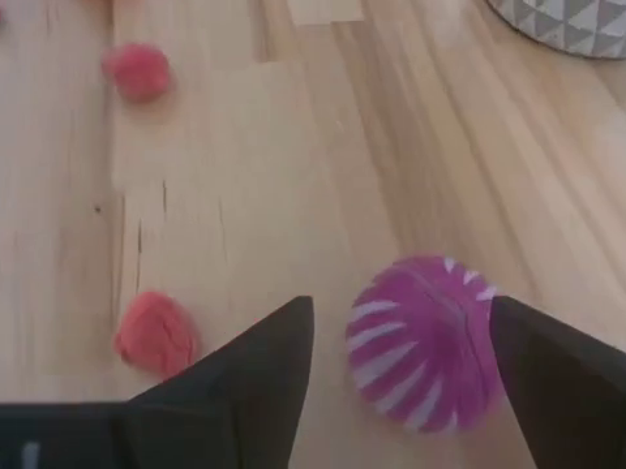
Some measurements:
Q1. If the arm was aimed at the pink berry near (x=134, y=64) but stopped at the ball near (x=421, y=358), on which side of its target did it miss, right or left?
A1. right

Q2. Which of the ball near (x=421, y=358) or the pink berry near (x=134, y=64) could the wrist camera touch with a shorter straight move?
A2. the ball

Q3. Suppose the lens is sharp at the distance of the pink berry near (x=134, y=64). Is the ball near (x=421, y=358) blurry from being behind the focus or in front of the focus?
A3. in front of the focus

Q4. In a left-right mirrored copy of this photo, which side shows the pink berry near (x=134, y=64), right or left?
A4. right

